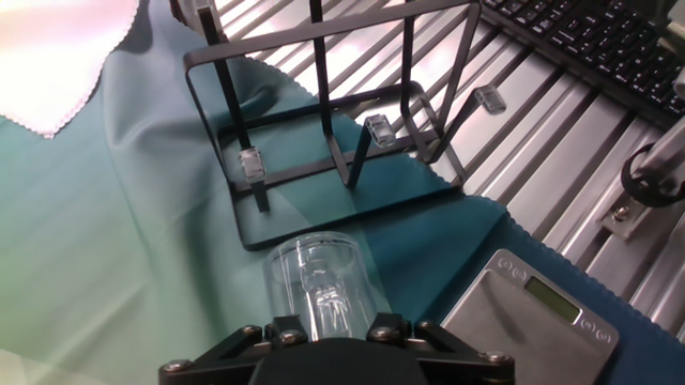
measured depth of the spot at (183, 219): 39.3 cm
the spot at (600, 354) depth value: 35.3 cm
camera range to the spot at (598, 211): 42.5 cm
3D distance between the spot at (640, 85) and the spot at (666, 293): 20.0 cm
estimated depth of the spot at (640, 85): 46.6 cm
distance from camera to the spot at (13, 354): 35.8 cm
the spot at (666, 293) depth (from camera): 39.0 cm
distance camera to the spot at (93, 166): 43.8 cm
